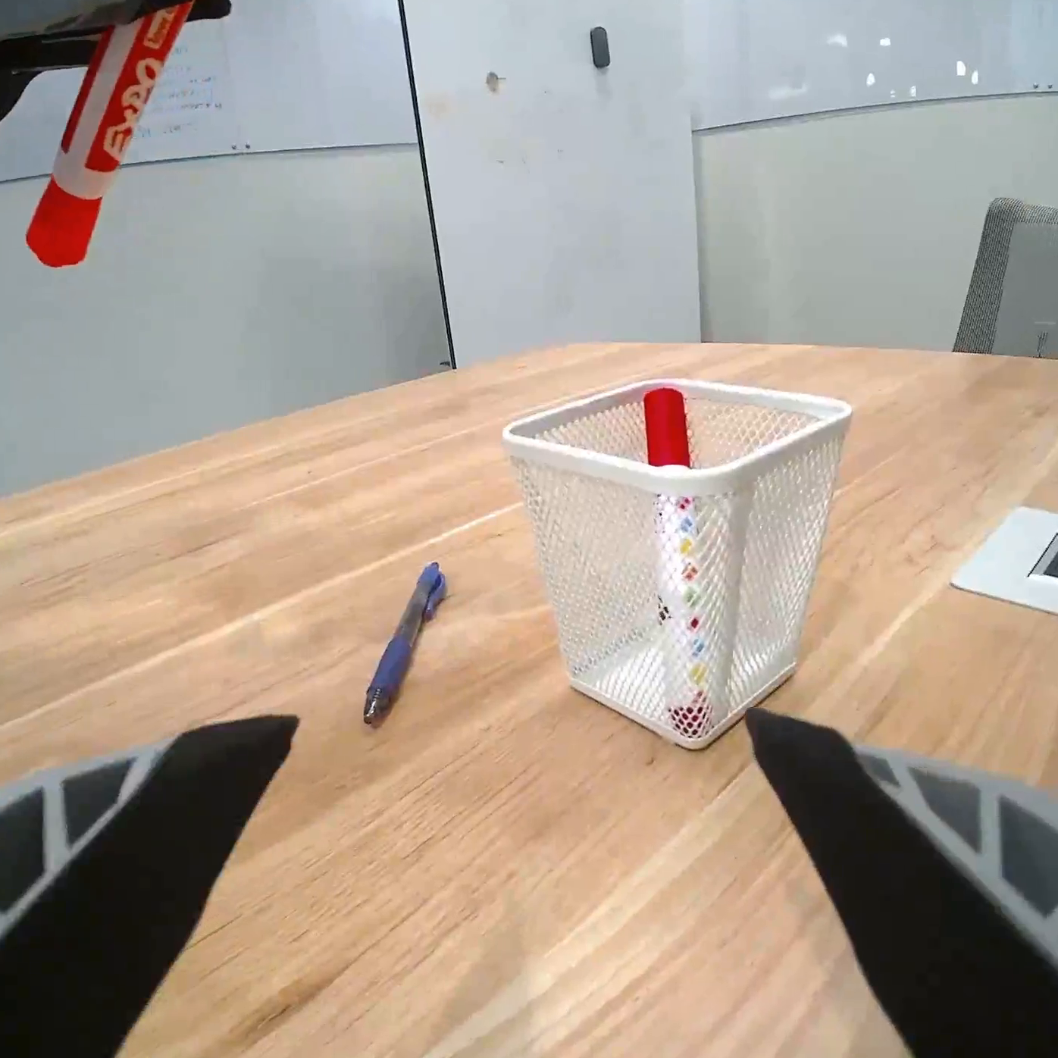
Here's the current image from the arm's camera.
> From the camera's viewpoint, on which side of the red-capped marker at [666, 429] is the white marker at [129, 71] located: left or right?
Left
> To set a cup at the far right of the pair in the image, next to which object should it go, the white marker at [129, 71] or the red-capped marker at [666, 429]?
The red-capped marker
